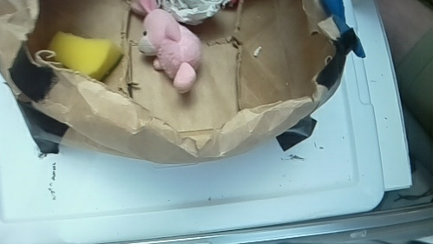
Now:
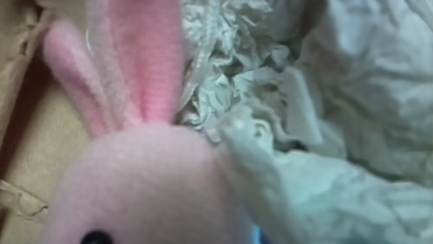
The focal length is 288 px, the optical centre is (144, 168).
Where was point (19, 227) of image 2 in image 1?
[133, 46]
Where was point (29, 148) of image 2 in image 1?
[130, 30]
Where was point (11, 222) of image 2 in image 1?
[132, 46]
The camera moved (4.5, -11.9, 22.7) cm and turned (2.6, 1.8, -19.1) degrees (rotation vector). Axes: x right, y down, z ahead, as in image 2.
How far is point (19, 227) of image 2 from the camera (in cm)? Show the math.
In image 1: (133, 46)
Lens distortion: small
With the camera's turn undone = (133, 46) rotated by (-2.6, -1.8, 19.1) degrees = (162, 63)
Parallax in y = 63 - 227 = -164 px
Pixels from centre = 63 - 168 = -105 px
Depth = (focal length * move down - pixels from centre * move ahead) / parallax = (288 * (-11.9) - (-105) * 22.7) / (-164) = (-3427.2 - (-2383.5)) / (-164) = -1043.7 / (-164) = 6.4 cm
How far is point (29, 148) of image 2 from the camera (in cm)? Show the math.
In image 1: (130, 30)
Lens distortion: small
With the camera's turn undone = (130, 30) rotated by (-2.6, -1.8, 19.1) degrees = (164, 47)
Parallax in x = 164 - 29 = 135 px
Pixels from centre = 164 - 144 = 20 px
Depth = (focal length * move right - pixels from centre * move ahead) / parallax = (288 * 4.5 - 20 * 22.7) / 135 = (1296 - 454) / 135 = 842 / 135 = 6.2 cm
